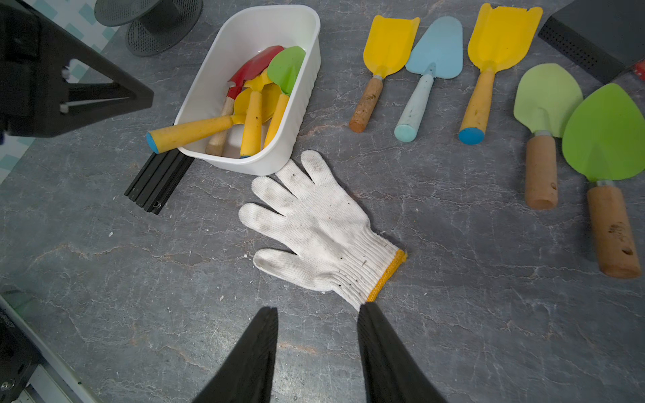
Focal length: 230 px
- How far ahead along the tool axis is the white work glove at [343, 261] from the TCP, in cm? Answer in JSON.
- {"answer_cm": 13.8}
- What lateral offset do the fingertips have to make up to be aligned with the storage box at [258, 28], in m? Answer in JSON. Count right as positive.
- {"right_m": -0.100}
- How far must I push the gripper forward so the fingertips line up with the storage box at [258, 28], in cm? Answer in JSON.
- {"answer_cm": 38.1}
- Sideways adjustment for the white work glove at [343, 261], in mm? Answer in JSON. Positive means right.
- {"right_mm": 29}
